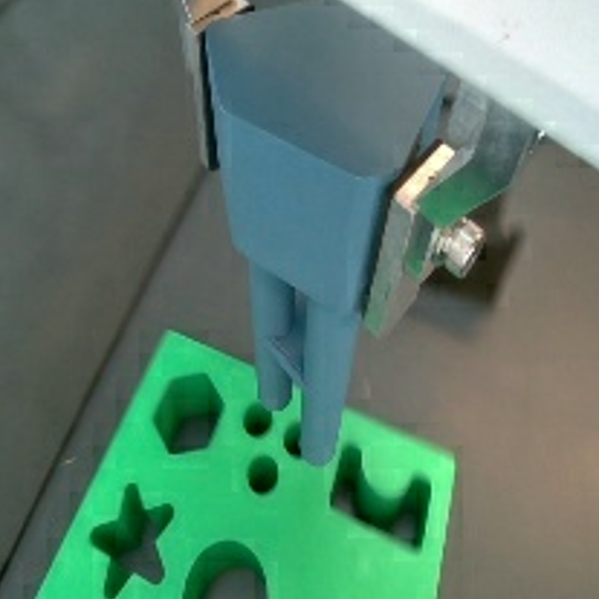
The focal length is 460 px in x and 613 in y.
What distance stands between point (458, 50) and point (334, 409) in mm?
134

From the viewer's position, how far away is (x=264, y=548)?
0.941 ft

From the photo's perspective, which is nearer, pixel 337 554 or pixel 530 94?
pixel 530 94

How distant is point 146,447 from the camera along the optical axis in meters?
0.318

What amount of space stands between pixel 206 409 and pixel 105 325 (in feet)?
0.388

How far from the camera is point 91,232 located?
41.1 centimetres

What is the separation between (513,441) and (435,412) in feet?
0.204

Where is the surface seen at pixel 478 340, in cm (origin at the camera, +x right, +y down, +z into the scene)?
(16.2, 2.8, 42.0)

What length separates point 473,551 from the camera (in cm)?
33.4

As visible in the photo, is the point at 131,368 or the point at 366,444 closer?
the point at 366,444

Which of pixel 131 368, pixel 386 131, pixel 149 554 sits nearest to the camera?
pixel 386 131

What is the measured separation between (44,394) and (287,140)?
336 millimetres

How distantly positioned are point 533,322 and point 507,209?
11.1 cm

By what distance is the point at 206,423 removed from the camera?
1.235 feet

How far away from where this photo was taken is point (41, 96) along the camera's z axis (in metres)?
0.396

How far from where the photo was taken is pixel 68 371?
37.7 cm

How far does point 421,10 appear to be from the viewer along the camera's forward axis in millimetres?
76

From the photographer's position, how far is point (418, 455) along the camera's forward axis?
1.037 feet

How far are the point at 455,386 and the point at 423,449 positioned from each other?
0.313 ft

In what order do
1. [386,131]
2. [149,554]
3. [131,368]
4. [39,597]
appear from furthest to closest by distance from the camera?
[131,368] → [149,554] → [39,597] → [386,131]

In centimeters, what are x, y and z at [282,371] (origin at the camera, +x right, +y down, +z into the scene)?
(-0.8, 2.6, 21.5)

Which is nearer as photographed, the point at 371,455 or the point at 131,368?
the point at 371,455

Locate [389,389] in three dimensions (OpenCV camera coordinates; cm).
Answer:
(7.7, 5.8, 39.6)
